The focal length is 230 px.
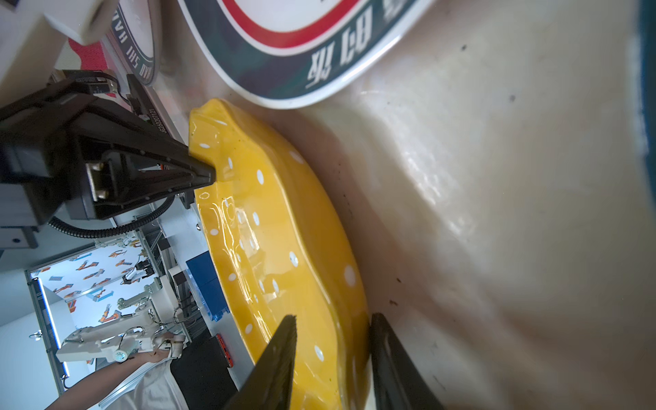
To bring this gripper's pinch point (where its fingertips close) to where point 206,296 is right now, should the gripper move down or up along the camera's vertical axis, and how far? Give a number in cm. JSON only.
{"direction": "down", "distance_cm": 7.3}

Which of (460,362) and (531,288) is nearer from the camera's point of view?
(531,288)

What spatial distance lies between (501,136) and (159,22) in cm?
22.4

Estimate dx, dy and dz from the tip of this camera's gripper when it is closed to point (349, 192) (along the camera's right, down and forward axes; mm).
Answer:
(9, -52, 6)

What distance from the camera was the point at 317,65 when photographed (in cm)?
7.4

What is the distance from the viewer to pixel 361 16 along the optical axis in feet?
0.200

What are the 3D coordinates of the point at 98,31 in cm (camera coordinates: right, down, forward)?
(-12.8, -8.4, 12.5)

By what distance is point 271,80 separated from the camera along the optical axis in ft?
0.299

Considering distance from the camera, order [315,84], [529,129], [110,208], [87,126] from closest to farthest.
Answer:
[529,129] → [315,84] → [87,126] → [110,208]

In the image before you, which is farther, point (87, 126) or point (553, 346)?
point (87, 126)

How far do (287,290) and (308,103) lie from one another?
120mm

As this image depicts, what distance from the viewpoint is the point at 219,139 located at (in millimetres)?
148

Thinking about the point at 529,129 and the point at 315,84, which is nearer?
the point at 529,129

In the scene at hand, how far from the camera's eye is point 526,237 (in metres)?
0.060

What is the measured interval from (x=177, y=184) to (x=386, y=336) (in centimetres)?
18.0

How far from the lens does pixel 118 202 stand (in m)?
0.158

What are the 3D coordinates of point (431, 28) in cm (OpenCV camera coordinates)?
(2.6, -4.0, 5.9)

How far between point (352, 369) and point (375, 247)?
43mm

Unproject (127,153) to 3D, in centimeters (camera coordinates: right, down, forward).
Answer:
(-13.1, -2.5, 14.6)

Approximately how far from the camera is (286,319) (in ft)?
0.292

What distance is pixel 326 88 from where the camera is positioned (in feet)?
0.223

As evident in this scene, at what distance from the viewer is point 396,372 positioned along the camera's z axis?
63 millimetres

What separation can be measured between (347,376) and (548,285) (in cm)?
6.5

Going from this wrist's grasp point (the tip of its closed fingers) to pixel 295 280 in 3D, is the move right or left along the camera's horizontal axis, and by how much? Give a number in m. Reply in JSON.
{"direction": "left", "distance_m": 0.021}

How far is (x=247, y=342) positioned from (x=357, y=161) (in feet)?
0.639

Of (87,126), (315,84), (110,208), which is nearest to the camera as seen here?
(315,84)

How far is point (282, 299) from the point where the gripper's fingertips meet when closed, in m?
0.079
